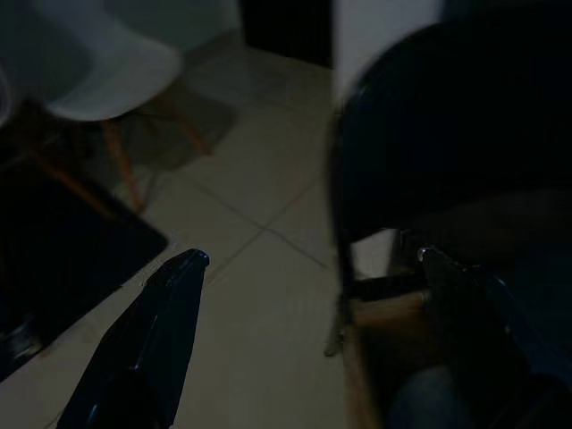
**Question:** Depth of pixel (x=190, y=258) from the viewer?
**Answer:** About 3.9in.

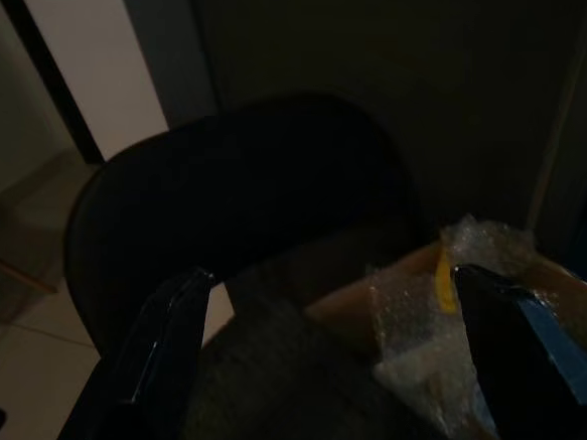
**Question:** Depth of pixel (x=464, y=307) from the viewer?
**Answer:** About 4.2in.

